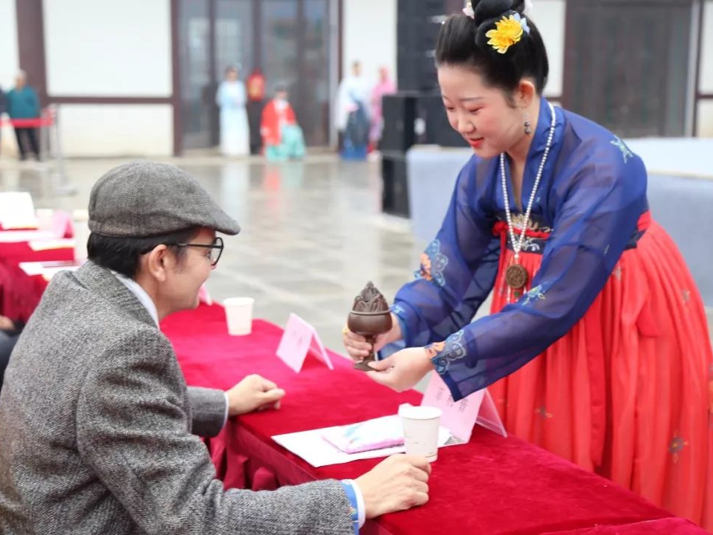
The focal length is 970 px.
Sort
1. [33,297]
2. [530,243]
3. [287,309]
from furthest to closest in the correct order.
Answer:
1. [287,309]
2. [33,297]
3. [530,243]

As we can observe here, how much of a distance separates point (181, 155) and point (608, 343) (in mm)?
16055

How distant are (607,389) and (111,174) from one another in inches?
39.9

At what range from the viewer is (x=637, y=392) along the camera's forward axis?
1834 mm

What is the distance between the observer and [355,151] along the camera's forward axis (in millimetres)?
16956

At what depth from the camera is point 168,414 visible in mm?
1369

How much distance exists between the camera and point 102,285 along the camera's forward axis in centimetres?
145

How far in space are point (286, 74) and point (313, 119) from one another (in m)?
1.00

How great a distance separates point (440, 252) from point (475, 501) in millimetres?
705

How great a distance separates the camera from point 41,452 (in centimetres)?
138

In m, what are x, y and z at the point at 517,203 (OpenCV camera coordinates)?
(0.31, -0.12, 1.89)

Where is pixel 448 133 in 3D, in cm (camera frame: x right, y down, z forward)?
(72, -104, 757)

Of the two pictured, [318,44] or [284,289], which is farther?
[318,44]

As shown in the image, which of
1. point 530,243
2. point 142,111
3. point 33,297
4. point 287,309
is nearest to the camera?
point 530,243

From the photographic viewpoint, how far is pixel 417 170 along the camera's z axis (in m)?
7.71

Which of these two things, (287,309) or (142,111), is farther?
(142,111)

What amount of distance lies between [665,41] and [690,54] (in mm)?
570

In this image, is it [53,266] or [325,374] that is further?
[53,266]

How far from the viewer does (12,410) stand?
4.75 feet

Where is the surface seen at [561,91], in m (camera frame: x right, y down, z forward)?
(3.98, -3.40, 18.87)

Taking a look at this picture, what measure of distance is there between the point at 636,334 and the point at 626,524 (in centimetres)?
51

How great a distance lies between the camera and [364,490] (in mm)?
1447

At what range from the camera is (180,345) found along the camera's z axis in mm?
2488
